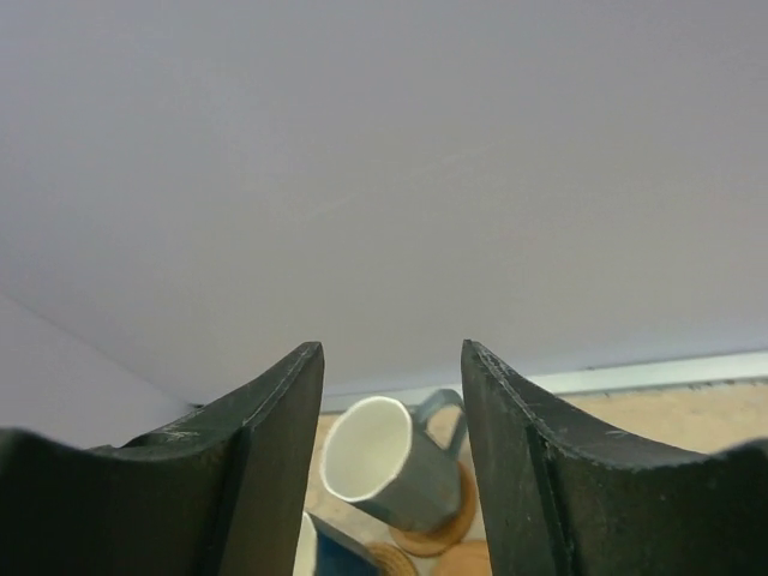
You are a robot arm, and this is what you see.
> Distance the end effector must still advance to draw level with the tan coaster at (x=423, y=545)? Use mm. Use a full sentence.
The forward distance from the fingertips along the approach axis to the tan coaster at (x=423, y=545) is 11 millimetres.
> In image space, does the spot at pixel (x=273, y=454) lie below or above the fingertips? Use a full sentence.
The spot at pixel (x=273, y=454) appears below the fingertips in the frame.
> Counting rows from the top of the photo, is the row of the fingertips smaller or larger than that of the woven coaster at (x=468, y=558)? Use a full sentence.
The row number is smaller for the fingertips.
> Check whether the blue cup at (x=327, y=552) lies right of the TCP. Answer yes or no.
No
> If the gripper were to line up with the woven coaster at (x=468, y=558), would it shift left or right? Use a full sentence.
The side of the gripper that the woven coaster at (x=468, y=558) is on is the right.
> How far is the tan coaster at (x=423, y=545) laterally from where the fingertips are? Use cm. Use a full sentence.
With respect to the gripper tips, the lateral displacement of the tan coaster at (x=423, y=545) is 2.7 centimetres right.
